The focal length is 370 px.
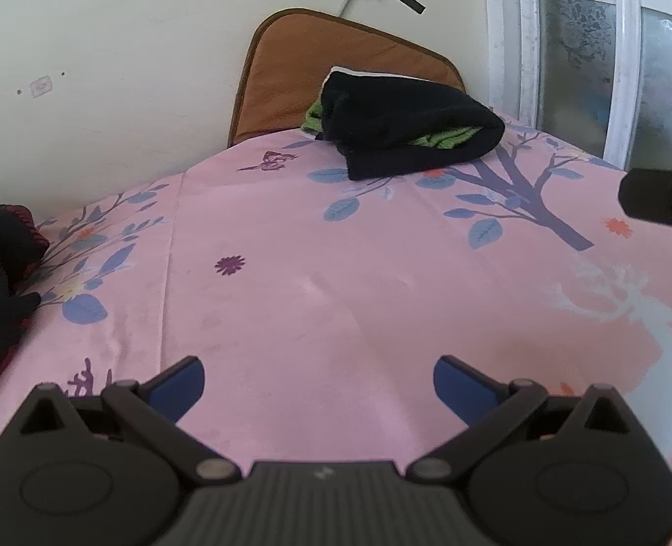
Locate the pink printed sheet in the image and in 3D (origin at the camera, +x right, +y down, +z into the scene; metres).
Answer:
(314, 281), at (-0.015, 0.006, 0.261)

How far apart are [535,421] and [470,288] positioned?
0.165 metres

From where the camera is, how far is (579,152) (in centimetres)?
38.4

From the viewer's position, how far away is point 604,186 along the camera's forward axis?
318 millimetres

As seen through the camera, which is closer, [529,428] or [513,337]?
[529,428]

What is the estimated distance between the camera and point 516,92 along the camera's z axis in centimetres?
58.3

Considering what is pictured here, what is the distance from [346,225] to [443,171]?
12.8 cm

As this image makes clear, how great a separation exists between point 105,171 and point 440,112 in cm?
46.4

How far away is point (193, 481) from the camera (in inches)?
2.15

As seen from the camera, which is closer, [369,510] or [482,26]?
[369,510]

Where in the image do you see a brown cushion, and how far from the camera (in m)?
(314, 70), 0.475 m

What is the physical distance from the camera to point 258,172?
41.0cm

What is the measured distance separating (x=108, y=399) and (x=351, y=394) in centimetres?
13.4

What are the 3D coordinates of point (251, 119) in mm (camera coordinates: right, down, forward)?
(-122, -224, 490)

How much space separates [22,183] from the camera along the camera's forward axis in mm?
394

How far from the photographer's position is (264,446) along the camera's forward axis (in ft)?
0.554

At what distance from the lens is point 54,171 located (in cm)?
41.2

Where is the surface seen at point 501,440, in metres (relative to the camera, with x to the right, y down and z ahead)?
(0.035, 0.035, 0.066)
